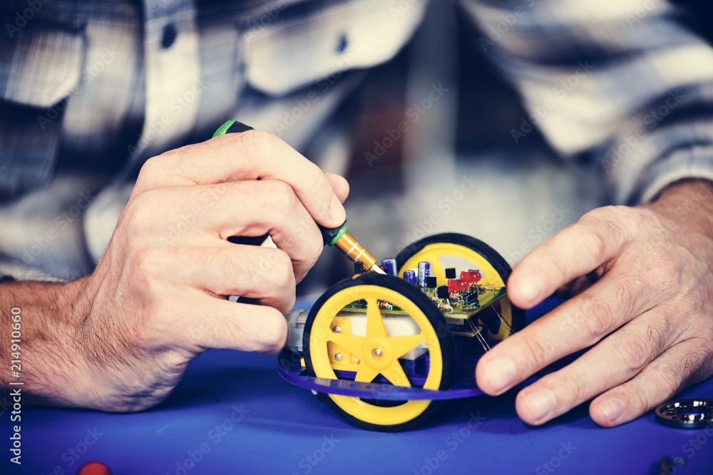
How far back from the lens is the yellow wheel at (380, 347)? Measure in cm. 40.2 cm
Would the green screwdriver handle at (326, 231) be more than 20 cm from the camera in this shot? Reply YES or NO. YES
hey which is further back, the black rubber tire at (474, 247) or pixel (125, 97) pixel (125, 97)
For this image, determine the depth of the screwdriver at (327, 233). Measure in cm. 44.2 cm
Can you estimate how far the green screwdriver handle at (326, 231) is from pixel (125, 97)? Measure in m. 0.188 m
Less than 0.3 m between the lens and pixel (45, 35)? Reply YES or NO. NO
